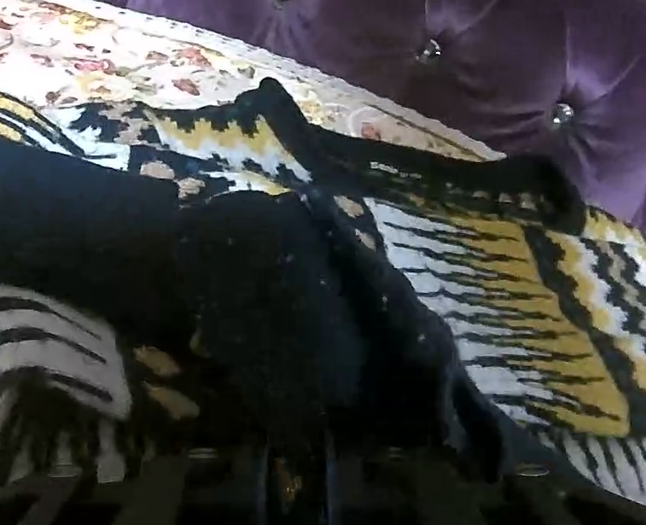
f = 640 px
The camera is separated from the spot at (486, 148) by 0.38 m.
Ranking the spot at (71, 294) and the spot at (529, 36) by depth, the farther comes out as the spot at (529, 36).
The distance of the spot at (210, 403) from the spot at (32, 158) is about 0.10 m.
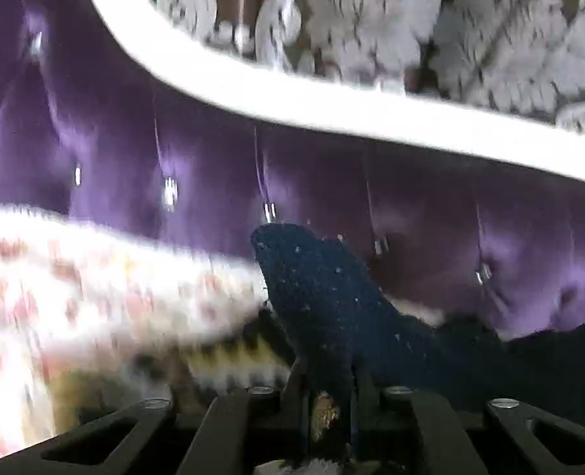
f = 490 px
The camera is separated from the spot at (254, 400) by 0.09 m.
The distance of the spot at (198, 209) from the spot at (439, 94) is about 0.25 m.
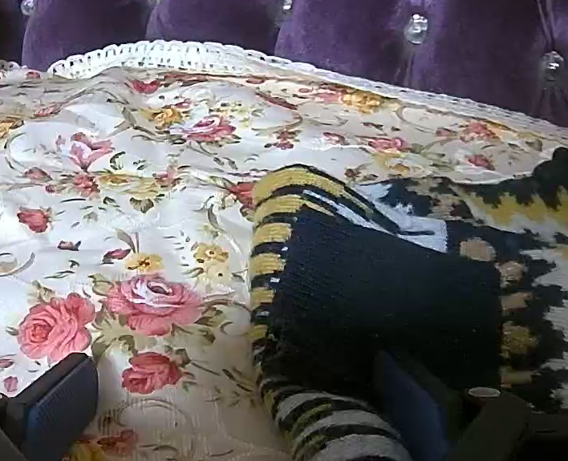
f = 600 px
The camera is separated from the spot at (256, 421) by 0.14 m.
The distance of the spot at (151, 175) from the spot at (215, 433) is about 0.13 m.
